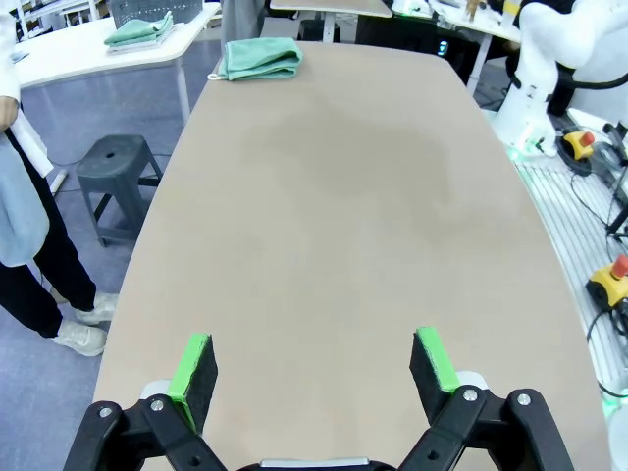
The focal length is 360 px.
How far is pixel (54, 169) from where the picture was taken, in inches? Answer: roughly 70.4in
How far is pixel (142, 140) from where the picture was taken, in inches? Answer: roughly 51.5in
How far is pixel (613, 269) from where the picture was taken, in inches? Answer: roughly 20.8in
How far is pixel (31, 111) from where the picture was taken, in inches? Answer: roughly 87.4in
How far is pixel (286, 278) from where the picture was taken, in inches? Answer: roughly 16.0in
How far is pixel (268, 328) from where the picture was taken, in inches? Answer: roughly 14.5in
